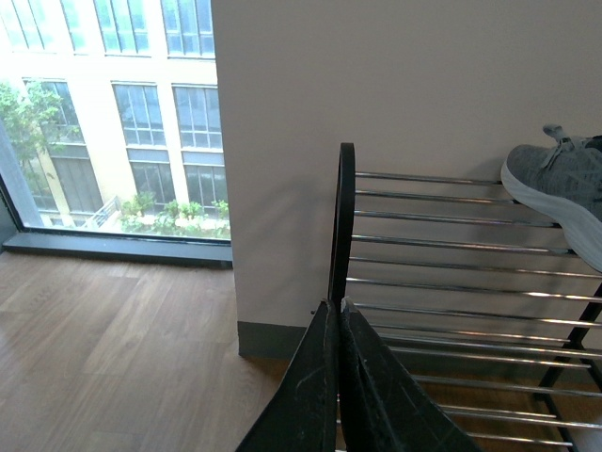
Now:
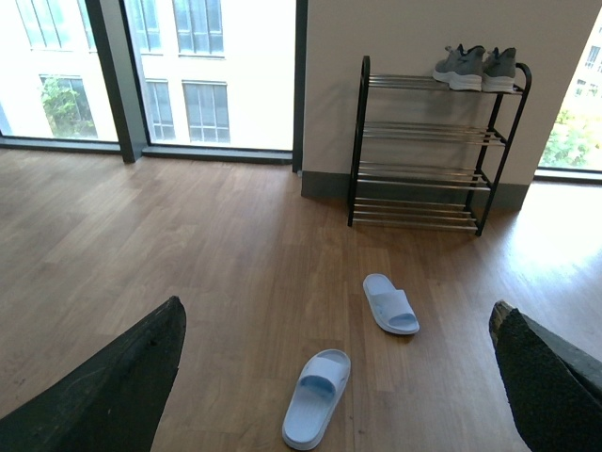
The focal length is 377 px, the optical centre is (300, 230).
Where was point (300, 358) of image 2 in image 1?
hidden
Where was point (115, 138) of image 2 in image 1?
hidden
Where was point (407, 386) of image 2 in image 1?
hidden
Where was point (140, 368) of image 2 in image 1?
on the gripper
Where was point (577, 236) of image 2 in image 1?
hidden
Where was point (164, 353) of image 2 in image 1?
on the gripper
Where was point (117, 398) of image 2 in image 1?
on the gripper
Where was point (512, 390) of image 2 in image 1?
on the gripper
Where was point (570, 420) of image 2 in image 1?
on the gripper
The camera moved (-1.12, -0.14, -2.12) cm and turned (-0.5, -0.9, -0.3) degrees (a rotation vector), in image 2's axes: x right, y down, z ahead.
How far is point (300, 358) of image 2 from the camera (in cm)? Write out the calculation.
In image 1: hidden, so can't triangulate
Depth by eye ~ 79.0 cm
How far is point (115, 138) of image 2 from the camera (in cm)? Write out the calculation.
In image 1: hidden, so can't triangulate
Depth by eye ~ 195.9 cm
